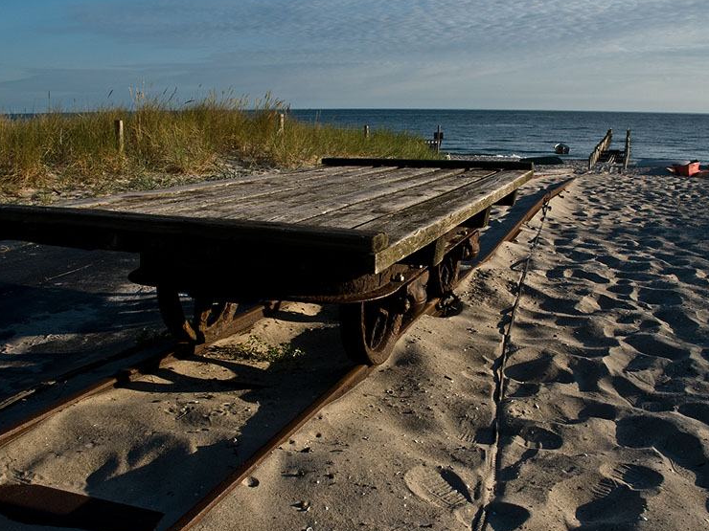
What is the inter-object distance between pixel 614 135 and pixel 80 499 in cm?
7489

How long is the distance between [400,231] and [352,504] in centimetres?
103

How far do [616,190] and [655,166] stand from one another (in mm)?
10446

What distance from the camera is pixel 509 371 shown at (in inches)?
144

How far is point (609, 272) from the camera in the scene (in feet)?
19.3

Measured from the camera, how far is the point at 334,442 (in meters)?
2.76

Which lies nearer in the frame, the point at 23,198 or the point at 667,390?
the point at 667,390

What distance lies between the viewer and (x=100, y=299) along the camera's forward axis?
5.27 meters

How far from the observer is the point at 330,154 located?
47.2ft

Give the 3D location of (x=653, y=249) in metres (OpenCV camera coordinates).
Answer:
(3.28, -0.18, 6.85)

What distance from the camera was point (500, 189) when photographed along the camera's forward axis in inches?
153

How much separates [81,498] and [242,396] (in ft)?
3.36

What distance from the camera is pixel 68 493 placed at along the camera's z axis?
2.42 meters

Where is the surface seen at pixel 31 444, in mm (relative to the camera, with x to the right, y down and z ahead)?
(-1360, 756, 2720)

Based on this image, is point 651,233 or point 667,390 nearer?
point 667,390

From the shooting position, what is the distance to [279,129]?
13.5 meters

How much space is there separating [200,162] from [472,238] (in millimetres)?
7659

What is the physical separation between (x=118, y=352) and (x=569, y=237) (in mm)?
5632

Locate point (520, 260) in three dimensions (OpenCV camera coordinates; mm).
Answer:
(1684, -48, 6390)

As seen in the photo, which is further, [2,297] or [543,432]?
[2,297]

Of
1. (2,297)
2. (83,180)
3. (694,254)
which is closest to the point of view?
(2,297)

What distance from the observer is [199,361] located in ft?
12.2

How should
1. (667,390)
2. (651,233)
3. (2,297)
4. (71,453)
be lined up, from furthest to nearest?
(651,233), (2,297), (667,390), (71,453)
